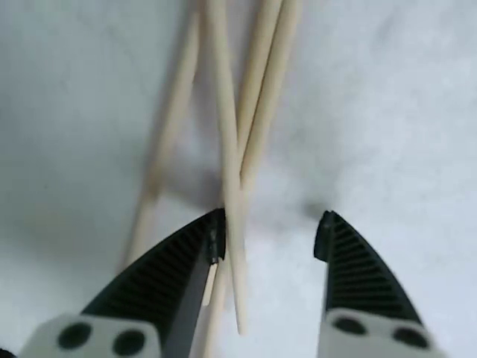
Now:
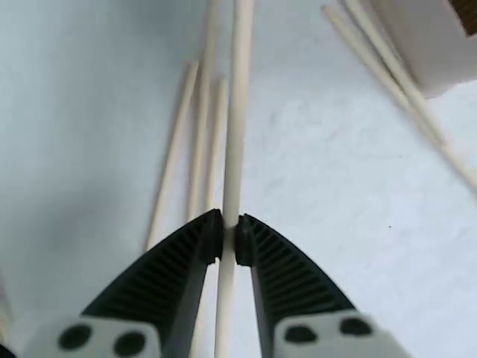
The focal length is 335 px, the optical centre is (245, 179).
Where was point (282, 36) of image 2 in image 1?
out of view
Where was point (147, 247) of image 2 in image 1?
[141, 231]
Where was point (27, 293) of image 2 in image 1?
out of view
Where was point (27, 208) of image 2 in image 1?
out of view
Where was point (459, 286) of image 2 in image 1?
out of view
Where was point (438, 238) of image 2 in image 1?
out of view
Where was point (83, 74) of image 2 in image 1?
out of view
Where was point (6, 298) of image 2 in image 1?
out of view
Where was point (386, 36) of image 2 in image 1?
out of view
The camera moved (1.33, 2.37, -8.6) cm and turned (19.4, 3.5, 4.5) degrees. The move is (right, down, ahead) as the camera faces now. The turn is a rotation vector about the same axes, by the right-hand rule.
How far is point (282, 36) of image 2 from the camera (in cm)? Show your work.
Same point in image 1: out of view, so can't triangulate
Depth ≈ 18.8 cm
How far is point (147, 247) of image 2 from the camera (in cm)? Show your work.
Same point in image 1: (141, 231)
Lens distortion: small
Without the rotation = (141, 231) rotated by (-19.4, -3.5, -4.5) degrees = (113, 372)
Parallax in y = 372 − 247 = 125 px
Pixels from centre = 372 − 179 = 193 px
Depth = (focal length × move down − pixels from centre × move ahead) / parallax = (335 × 2.37 − 193 × (-8.6)) / 125 = (793.95 − (-1659.8)) / 125 = 2453.75 / 125 = 19.6 cm
